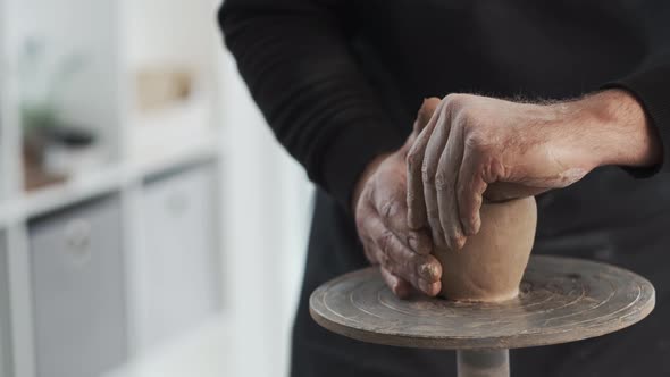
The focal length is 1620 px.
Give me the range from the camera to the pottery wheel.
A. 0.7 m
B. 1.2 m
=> B
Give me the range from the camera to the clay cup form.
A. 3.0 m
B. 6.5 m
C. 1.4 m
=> C
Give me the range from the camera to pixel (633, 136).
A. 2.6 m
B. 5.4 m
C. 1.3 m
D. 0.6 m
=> C
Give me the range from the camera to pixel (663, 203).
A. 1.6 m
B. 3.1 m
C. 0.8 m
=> A
